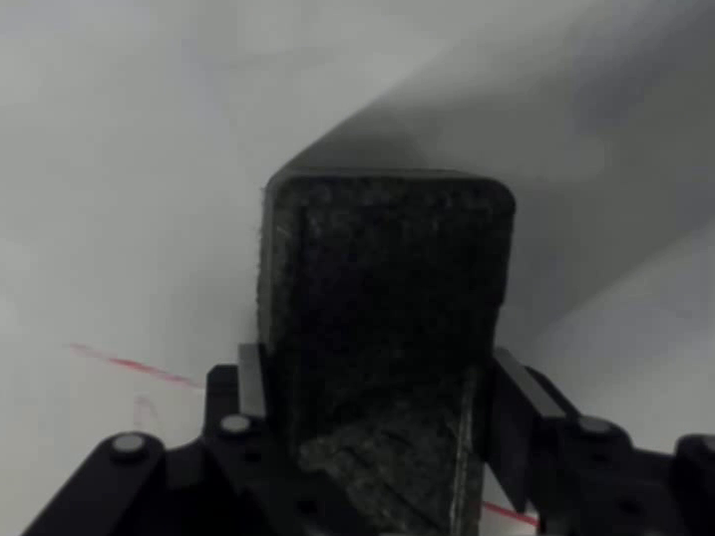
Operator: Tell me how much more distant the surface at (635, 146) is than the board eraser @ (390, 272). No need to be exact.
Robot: 5 cm
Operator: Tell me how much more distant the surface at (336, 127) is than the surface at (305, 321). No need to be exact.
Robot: 3 cm
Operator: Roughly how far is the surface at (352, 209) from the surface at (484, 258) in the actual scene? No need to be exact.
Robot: 3 cm
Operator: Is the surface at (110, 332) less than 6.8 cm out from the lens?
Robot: No
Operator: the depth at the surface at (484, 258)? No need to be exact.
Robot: 15 cm
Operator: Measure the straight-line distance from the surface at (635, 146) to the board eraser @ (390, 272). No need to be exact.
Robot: 9 cm
